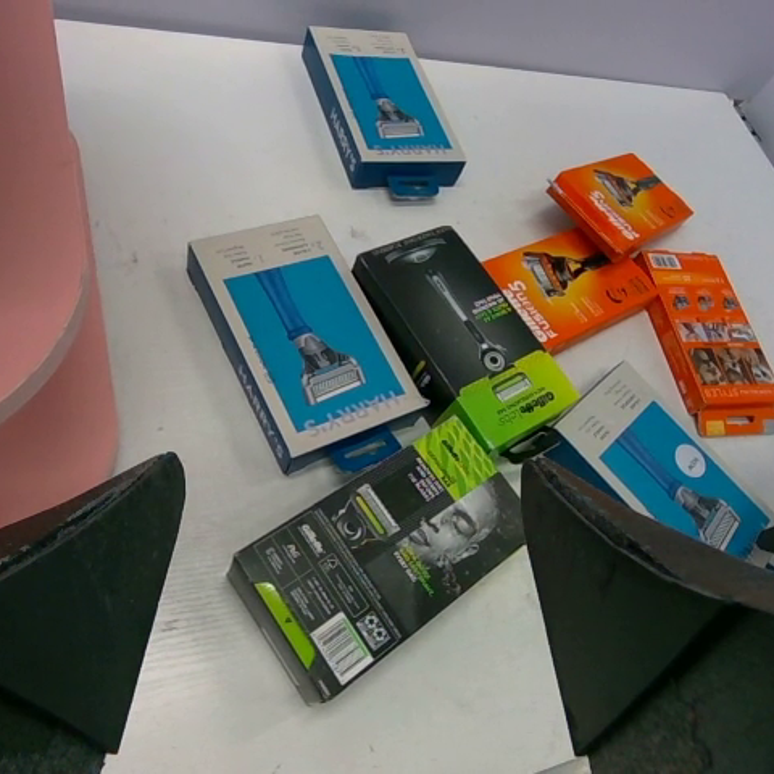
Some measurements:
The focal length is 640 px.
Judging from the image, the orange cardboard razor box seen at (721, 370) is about 20 centimetres long.
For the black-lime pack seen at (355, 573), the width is 9 centimetres.
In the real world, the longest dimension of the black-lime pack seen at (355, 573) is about 18 centimetres.
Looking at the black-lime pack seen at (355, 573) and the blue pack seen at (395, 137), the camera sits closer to the black-lime pack.
